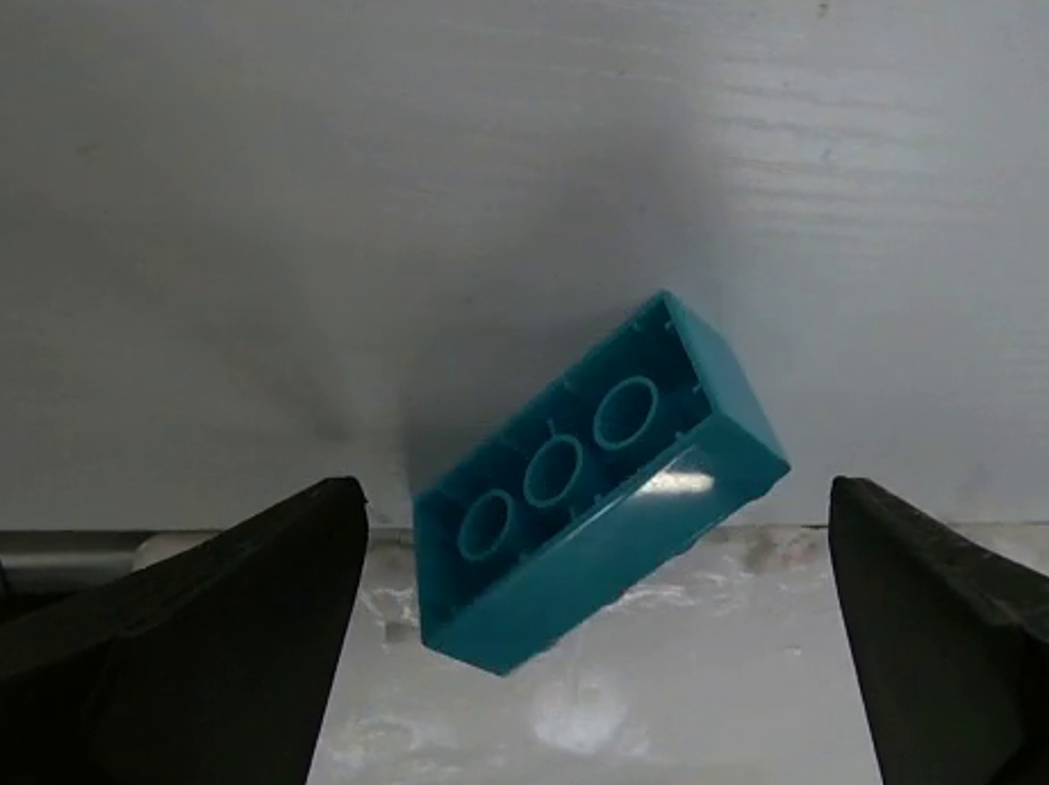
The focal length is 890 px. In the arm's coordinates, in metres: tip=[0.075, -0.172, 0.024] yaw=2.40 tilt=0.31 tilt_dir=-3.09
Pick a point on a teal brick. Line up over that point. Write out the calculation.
Teal brick: at (585, 490)
Going straight down, the gripper lands at: (590, 496)
Error right in the picture ≈ -0.003 m
Error up in the picture ≈ 0.016 m
Picture right, in the arm's axes = (cos(yaw), sin(yaw)) = (cos(2.40), sin(2.40)) = (-0.737, 0.675)
Picture up, in the arm's axes = (-sin(yaw), cos(yaw)) = (-0.675, -0.737)
Move = error right × picture right + error up × picture up = -0.003 × (-0.737, 0.675) + 0.016 × (-0.675, -0.737) = (-0.009, -0.014) m
Goal = tip + move = (0.075, -0.172) + (-0.009, -0.014) = (0.066, -0.186) m
Length of the move = √((-0.009)² + (-0.014)²) = 0.017 m
Lined up already (within 0.02 m)? 0.017 < 0.02, so yes
